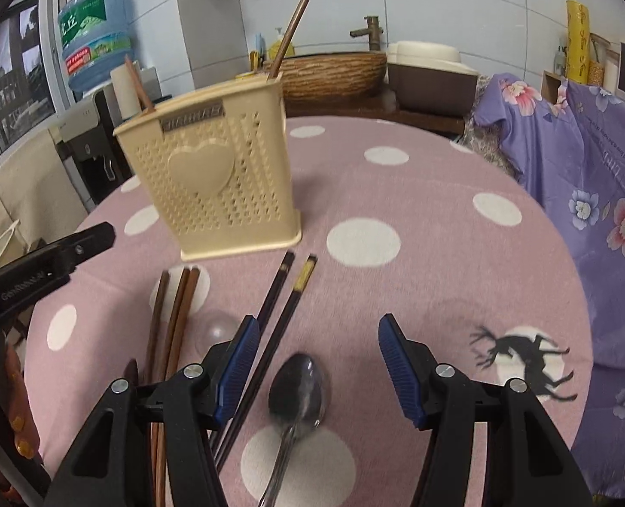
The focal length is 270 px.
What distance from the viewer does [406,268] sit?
0.723 feet

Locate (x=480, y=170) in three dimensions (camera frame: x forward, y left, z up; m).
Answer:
(0.332, -0.257, 0.127)

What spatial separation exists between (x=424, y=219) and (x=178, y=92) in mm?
879

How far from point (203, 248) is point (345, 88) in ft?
1.929

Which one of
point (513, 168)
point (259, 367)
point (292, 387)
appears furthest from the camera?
point (513, 168)

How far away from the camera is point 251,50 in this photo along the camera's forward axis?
0.864m

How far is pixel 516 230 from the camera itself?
236 millimetres

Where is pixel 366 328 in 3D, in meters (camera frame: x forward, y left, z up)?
(0.186, -0.040, -0.055)

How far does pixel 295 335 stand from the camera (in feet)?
0.617

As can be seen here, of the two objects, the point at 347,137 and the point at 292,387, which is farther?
the point at 347,137

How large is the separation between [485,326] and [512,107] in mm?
585

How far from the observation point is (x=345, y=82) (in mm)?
581

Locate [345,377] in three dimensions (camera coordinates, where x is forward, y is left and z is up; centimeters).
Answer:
(16.1, -2.2, -8.2)

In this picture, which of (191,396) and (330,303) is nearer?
(191,396)

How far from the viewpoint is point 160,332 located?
19.8 cm

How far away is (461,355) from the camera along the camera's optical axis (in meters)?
0.157

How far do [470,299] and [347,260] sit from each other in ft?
0.373

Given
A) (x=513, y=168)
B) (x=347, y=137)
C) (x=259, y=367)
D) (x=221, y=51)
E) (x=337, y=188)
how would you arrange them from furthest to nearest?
(x=221, y=51), (x=513, y=168), (x=347, y=137), (x=337, y=188), (x=259, y=367)

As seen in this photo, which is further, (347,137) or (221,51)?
(221,51)

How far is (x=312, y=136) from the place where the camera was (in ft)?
1.525

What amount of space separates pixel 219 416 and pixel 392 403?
0.123 meters

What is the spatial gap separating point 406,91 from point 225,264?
561 mm

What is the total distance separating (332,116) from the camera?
54.6 cm
